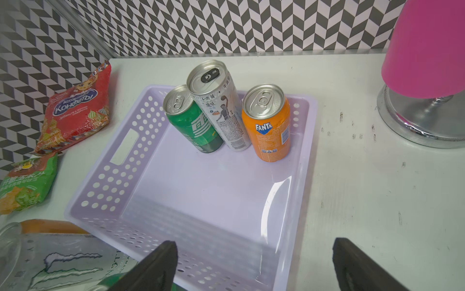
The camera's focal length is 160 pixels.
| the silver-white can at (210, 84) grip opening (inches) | 2.0 |
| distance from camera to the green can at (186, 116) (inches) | 9.3 |
